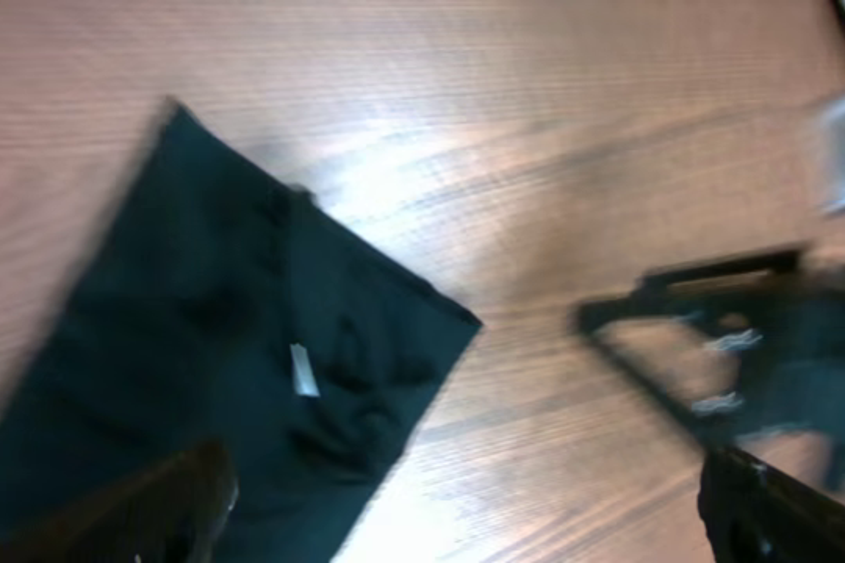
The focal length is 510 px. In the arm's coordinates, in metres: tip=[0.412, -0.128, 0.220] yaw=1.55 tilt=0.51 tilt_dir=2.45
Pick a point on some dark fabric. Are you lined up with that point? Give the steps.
Dark fabric: at (227, 276)
Going straight down, the gripper lands at: (341, 313)
Offset right in the image ≈ -0.064 m
Offset up in the image ≈ 0.024 m
Image right, in the arm's axes = (cos(yaw), sin(yaw)) = (cos(1.55), sin(1.55)) = (0.021, 1.000)
Image up, in the arm's axes = (-sin(yaw), cos(yaw)) = (-1.000, 0.021)
Move = offset right × image right + offset up × image up = -0.064 × (0.021, 1.000) + 0.024 × (-1.000, 0.021) = (-0.025, -0.063) m
Goal = tip + move = (0.412, -0.128) + (-0.025, -0.063) = (0.387, -0.191) m
Length of the move = √((-0.025)² + (-0.063)²) = 0.068 m
Lined up (within 0.02 m)? 0.068 ≥ 0.02, so no
